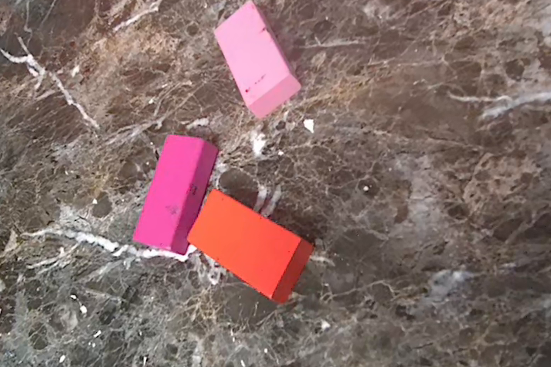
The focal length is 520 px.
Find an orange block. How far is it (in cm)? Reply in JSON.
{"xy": [235, 237], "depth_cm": 25.5}
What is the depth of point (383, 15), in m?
0.269
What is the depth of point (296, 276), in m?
0.246
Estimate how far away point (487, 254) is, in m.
0.211
